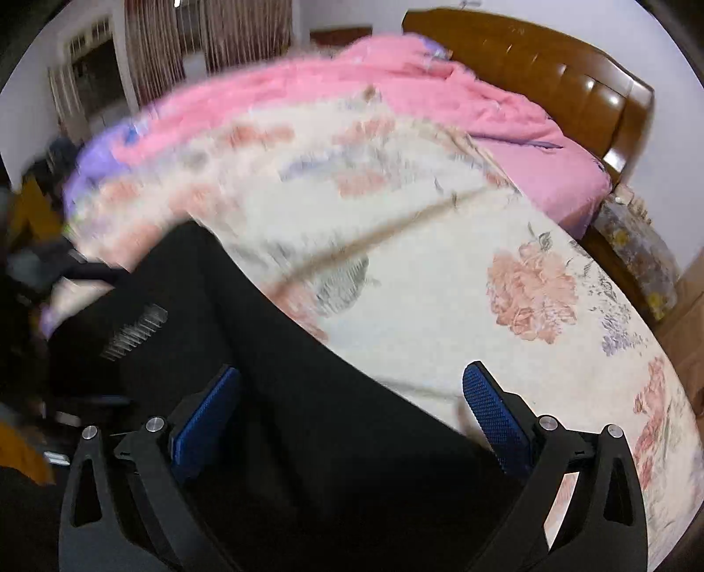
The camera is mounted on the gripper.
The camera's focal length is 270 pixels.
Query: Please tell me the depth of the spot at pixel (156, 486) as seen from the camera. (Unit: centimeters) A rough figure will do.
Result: 4
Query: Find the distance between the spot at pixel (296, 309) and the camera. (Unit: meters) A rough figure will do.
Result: 0.19
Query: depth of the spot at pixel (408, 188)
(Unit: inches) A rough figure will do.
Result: 11
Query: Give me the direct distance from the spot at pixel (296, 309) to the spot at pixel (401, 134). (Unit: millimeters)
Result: 352
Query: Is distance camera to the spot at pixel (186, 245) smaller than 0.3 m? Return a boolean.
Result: True
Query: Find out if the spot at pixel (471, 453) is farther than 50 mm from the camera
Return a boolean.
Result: True
